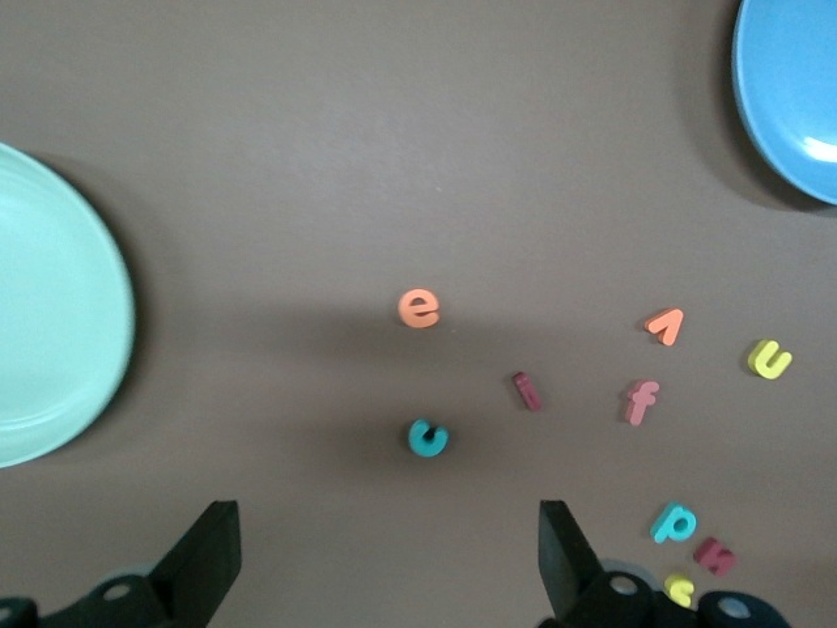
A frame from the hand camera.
Does the TCP fall short of the green plate at x=66, y=284 after 0.3 meters along its heading? (yes/no)
no
sideways move needed to align with the green plate at x=66, y=284 (metres)? Round it. Number only. Positive means right.
-0.21
How much up or down, in tool terms, separates the jaws' aim from the green plate at x=66, y=284 (metres)? Round it. Number only. Count down as positive.
-0.07
